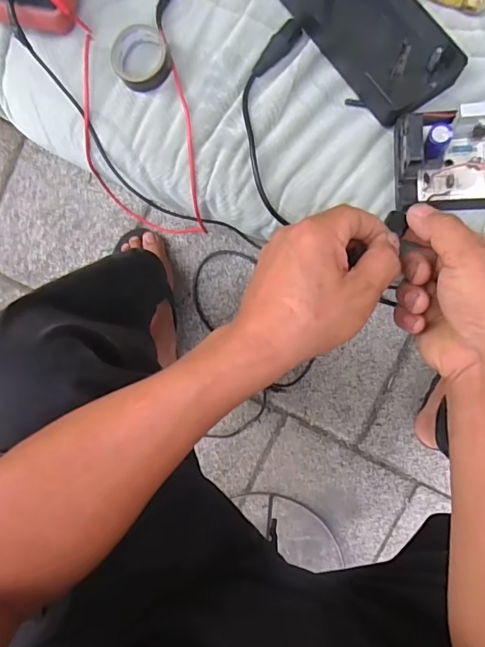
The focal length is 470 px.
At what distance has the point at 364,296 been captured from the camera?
1.034ft

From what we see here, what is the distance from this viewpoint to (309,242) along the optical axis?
30.3 cm

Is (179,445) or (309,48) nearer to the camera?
(179,445)

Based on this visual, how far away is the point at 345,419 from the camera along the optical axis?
0.802 meters

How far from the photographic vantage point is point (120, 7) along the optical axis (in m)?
0.415

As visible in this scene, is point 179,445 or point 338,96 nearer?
point 179,445

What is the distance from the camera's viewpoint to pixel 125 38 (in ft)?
1.325

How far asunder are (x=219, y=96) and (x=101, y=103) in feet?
0.348

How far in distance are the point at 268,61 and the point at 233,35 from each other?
4.0 centimetres

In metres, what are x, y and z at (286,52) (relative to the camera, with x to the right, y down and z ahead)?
(0.039, -0.237, 0.410)

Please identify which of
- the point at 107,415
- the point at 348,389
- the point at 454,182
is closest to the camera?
the point at 107,415

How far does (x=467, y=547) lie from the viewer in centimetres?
31.4

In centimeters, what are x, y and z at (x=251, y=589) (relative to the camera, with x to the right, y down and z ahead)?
(0.8, 21.3, 37.6)

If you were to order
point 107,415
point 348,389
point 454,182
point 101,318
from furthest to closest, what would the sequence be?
point 348,389, point 101,318, point 454,182, point 107,415

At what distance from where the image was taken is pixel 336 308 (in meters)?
0.305

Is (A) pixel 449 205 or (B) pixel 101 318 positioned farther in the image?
(B) pixel 101 318

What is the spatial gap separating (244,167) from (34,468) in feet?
0.953

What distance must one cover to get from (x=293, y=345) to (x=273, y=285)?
4.2 cm

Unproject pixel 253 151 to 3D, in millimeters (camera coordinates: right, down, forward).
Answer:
(10, -147, 402)

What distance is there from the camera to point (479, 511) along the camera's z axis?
1.014 ft

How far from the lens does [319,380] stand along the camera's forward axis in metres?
0.803

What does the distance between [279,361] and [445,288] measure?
133 mm

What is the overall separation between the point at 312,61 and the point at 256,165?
4.16 inches
